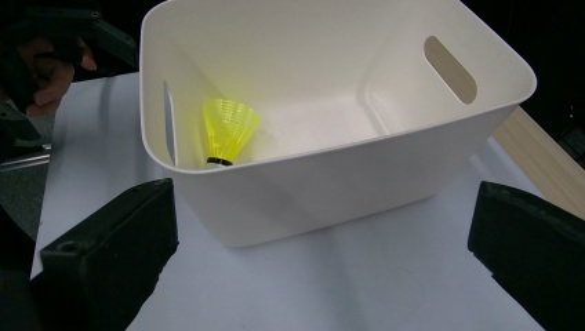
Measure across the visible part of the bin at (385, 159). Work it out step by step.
Real size ≈ 22.8 cm
Opposite edges: (141, 123), (500, 123)
Size in the image = 500 - 141 = 359 px
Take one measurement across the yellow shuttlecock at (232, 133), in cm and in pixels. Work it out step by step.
Real size ≈ 4.9 cm
Opposite edges: (204, 133), (252, 134)
Size in the image = √((252 - 204)² + (134 - 133)²) = 48 px
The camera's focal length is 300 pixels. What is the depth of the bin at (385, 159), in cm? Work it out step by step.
Distance from the camera = focal length · real size / size in the image = 300 · 22.8 / 359 = 19.1 cm
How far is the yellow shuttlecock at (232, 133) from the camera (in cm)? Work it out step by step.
Distance from the camera = focal length · real size / size in the image = 300 · 4.9 / 48 = 30.6 cm
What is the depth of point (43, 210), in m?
0.298
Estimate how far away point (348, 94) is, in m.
0.383
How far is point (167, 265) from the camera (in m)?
0.270
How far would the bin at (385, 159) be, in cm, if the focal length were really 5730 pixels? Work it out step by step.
Distance from the camera = focal length · real size / size in the image = 5730 · 22.8 / 359 = 363.9 cm
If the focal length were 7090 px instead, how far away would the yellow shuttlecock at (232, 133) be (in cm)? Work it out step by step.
Distance from the camera = focal length · real size / size in the image = 7090 · 4.9 / 48 = 723.8 cm
